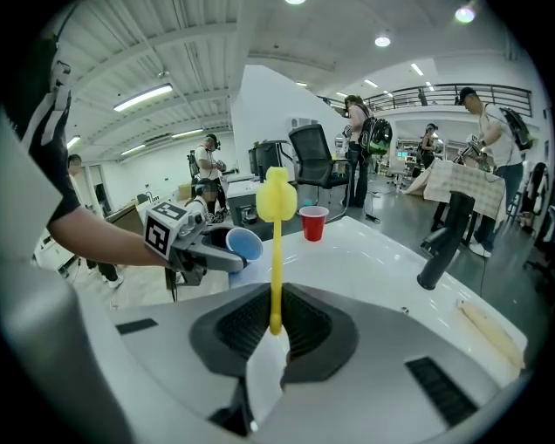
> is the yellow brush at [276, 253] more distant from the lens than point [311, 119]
No
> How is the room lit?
Brightly, by ceiling lights
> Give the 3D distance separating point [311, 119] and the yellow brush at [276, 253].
4.70m
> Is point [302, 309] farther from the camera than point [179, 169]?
No
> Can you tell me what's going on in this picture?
A gripper holds a yellow tool with a long handle over a white table, while another gripper holds a blue cup and several people work in a large room behind.
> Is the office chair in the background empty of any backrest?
No, the chair has a dark backrest.
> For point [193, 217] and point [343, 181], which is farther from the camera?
Point [343, 181]
